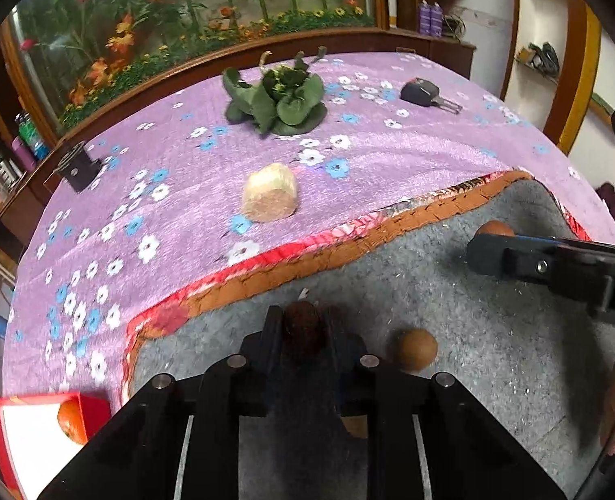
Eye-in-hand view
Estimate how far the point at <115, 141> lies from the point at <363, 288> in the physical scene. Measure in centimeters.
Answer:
50.7 cm
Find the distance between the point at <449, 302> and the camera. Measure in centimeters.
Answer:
12.7 cm
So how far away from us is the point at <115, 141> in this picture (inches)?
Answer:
13.6 in
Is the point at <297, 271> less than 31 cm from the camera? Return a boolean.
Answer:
true
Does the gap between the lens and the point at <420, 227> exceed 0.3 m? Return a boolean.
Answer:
false
